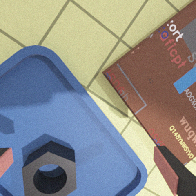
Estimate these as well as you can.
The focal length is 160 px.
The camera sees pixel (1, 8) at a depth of 121 mm.
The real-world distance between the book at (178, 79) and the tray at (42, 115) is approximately 120 mm.
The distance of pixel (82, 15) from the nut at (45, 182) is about 139 mm.
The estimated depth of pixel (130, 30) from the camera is 139 mm.
